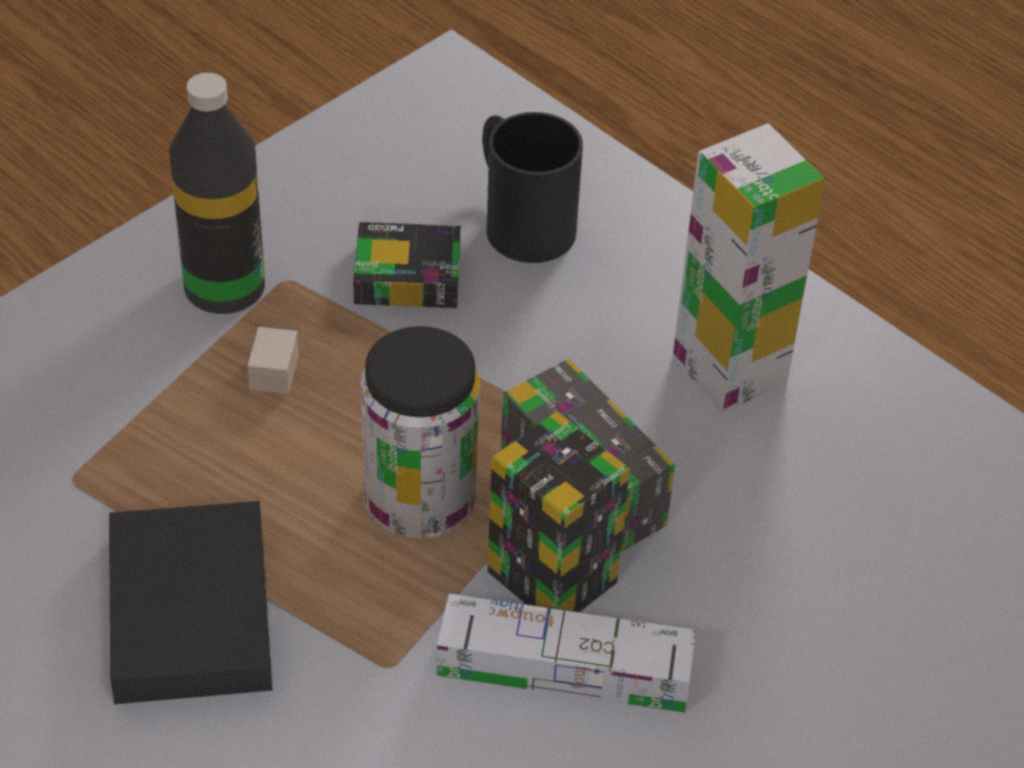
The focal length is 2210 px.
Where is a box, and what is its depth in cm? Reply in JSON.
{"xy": [188, 603], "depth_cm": 158.7}
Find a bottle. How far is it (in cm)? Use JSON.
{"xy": [217, 202], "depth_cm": 173.3}
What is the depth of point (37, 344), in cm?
179.6
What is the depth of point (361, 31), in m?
3.23
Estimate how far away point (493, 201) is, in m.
1.85
